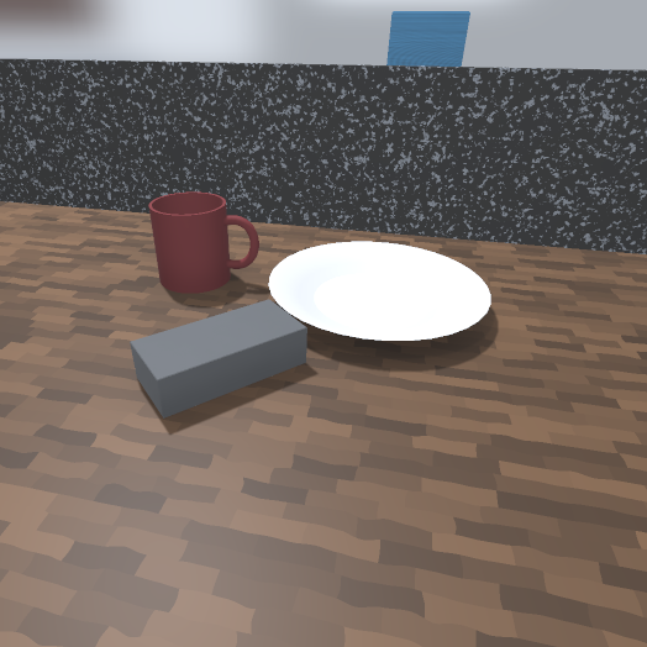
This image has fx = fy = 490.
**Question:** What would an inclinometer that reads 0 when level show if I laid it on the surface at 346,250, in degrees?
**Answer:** Approximately 27 degrees.

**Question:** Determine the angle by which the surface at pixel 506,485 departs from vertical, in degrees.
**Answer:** Approximately 90 degrees.

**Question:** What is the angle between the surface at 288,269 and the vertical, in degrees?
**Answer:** Approximately 63 degrees.

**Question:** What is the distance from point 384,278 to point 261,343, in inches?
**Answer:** Approximately 9 inches.

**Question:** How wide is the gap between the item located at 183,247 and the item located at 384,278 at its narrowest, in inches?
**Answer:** Approximately 1 inch.

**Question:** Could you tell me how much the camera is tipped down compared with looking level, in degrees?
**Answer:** Approximately 31 degrees.

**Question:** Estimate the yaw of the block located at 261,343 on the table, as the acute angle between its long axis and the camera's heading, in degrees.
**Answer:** Approximately 51 degrees.

